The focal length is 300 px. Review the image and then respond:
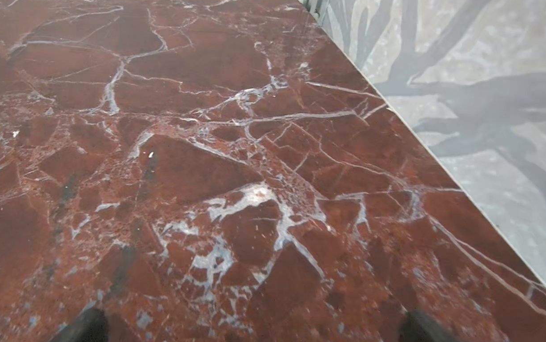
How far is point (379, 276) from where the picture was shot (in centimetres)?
20.7

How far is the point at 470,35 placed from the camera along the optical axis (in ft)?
1.023

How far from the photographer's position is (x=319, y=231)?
0.717 ft

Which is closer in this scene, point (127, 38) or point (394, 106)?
point (127, 38)

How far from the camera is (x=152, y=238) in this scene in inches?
7.45

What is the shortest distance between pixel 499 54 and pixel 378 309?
0.828 ft

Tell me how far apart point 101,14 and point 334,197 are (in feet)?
1.095

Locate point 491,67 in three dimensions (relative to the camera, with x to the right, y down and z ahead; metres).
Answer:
(0.209, -0.094, 0.301)

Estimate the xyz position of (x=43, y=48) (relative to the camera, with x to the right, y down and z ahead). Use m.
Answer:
(-0.231, -0.115, 0.278)

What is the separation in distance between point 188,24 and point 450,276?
357 millimetres

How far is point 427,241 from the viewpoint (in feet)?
0.765

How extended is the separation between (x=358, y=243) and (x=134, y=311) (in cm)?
14.8

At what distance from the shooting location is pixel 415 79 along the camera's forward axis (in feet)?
1.240

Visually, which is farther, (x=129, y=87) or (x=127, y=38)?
(x=127, y=38)

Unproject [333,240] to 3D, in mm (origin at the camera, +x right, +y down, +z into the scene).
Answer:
(41, 44, 216)

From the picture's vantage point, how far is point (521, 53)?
0.908ft

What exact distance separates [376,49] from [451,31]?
11.1cm

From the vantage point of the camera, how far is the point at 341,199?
240 mm

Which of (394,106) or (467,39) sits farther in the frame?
(394,106)

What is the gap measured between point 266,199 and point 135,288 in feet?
0.331

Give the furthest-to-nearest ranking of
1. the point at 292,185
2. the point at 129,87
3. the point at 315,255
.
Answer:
the point at 129,87
the point at 292,185
the point at 315,255

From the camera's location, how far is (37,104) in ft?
0.769

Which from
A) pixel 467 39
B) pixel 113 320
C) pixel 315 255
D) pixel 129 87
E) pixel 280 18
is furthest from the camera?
pixel 280 18
